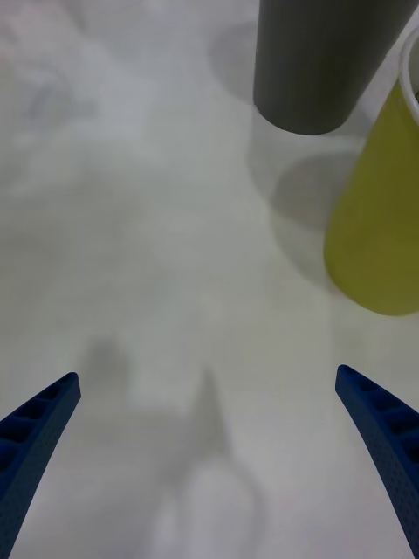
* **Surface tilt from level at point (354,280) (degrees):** 82
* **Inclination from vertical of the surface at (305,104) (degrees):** 8
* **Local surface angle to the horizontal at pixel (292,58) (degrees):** 82
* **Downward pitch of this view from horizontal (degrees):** 65
